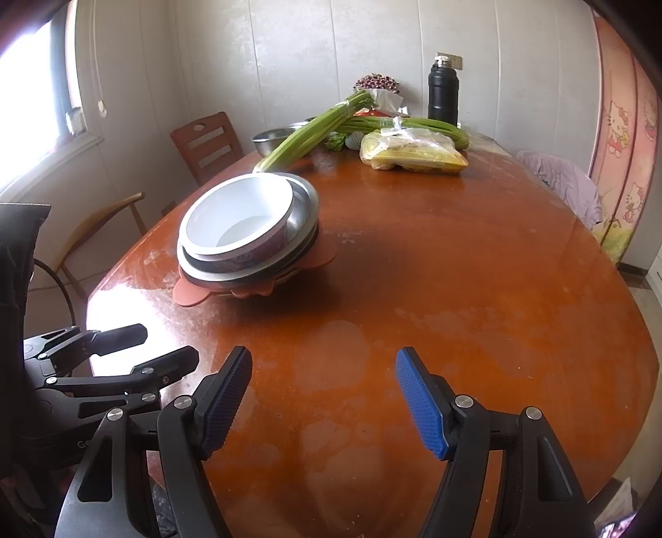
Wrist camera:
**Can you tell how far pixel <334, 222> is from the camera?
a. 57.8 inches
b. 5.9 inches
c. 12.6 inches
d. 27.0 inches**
c.

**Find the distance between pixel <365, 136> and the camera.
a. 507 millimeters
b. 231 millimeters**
a.

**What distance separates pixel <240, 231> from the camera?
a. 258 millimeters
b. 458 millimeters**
a.

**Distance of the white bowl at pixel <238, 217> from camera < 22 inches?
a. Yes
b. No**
a.

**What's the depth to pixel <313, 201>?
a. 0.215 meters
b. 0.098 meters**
a.

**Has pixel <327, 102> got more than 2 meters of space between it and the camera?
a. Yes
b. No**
b.

